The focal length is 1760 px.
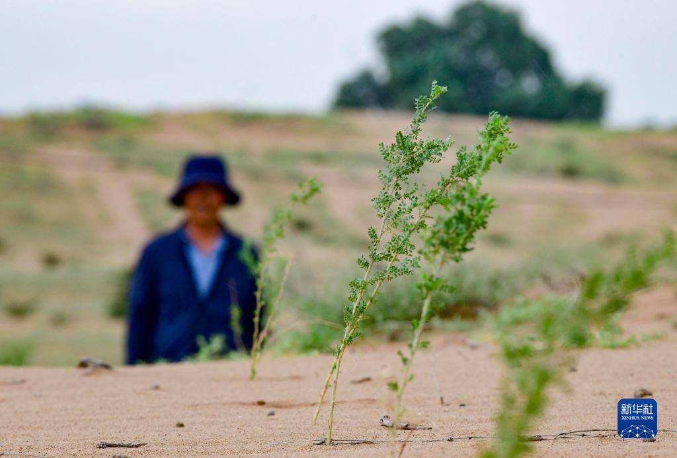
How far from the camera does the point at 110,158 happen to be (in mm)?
56969

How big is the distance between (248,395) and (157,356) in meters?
5.61

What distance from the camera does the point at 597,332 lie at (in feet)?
29.4

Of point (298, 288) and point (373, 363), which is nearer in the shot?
point (373, 363)

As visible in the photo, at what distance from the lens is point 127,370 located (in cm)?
848

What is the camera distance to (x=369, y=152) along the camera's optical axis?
6587cm

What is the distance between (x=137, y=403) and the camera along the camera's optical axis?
652cm

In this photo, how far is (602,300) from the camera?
13.6 feet

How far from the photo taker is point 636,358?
766cm

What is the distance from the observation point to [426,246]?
4027 mm

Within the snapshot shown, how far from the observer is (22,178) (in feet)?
164

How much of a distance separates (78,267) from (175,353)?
76.9 ft

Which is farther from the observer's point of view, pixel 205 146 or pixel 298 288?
pixel 205 146

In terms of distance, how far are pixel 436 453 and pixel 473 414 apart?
1.23 meters

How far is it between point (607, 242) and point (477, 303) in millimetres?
28704

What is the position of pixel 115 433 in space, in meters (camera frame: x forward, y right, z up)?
(5.41, -0.69, -0.63)

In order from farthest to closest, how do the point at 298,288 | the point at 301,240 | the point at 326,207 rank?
the point at 326,207 → the point at 301,240 → the point at 298,288

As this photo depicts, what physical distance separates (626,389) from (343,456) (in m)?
2.15

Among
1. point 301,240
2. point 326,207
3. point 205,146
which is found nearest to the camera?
point 301,240

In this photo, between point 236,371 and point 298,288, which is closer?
point 236,371

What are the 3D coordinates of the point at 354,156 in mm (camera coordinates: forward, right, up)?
(63219, 582, 2588)

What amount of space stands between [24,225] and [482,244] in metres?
11.2

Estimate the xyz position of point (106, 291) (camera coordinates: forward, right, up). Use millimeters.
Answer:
(29906, -3949, -1056)
